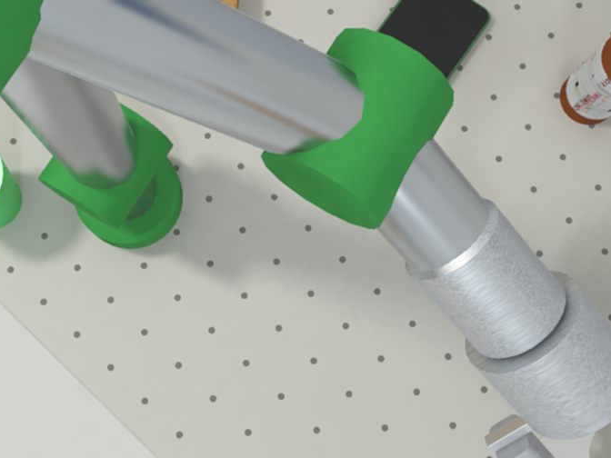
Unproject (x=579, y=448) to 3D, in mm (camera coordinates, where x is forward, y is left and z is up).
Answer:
(1265, -408, -327)

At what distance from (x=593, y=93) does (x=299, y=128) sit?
1.240ft

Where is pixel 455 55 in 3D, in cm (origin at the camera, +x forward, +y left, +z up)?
(68.6, -12.2, 14.1)

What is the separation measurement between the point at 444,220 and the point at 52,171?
26.4 cm

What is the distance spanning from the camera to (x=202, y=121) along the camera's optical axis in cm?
32.3

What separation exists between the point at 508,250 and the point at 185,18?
187 mm

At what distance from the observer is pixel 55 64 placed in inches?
11.33

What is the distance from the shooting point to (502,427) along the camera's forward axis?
46.7cm

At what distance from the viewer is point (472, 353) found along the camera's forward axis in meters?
0.437

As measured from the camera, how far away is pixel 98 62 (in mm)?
285

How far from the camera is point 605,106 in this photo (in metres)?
0.646

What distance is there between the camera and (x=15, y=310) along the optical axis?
0.638 m

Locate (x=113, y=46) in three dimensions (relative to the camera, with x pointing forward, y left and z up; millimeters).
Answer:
(282, 66, 62)

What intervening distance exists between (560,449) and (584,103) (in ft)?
2.486

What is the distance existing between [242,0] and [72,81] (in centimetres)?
37.4

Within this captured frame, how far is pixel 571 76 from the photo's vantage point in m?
0.674

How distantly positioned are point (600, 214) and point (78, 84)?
18.39 inches

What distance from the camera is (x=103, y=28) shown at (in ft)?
0.910
